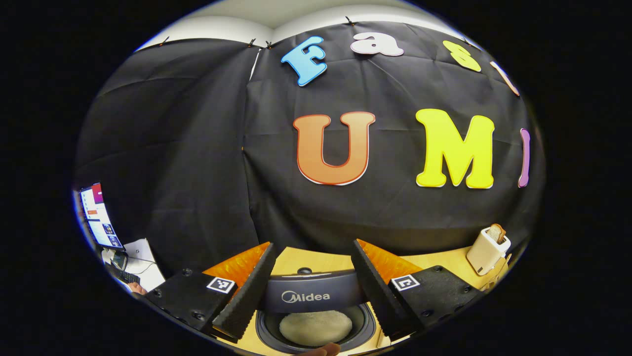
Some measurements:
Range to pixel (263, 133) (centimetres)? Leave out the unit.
61.3

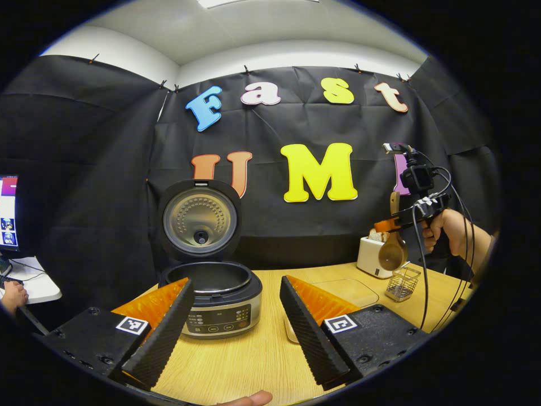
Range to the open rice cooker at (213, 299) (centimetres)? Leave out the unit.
23.8

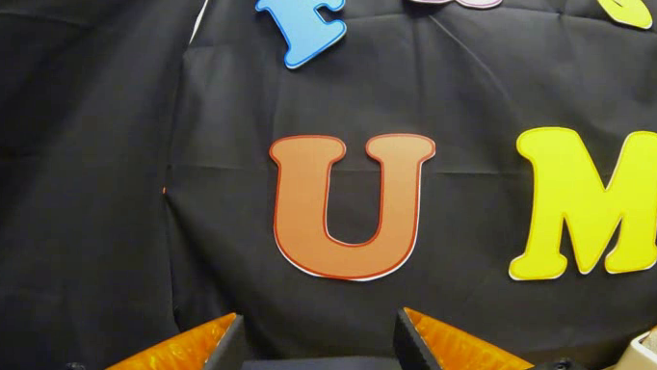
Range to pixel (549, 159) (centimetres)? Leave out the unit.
37.9

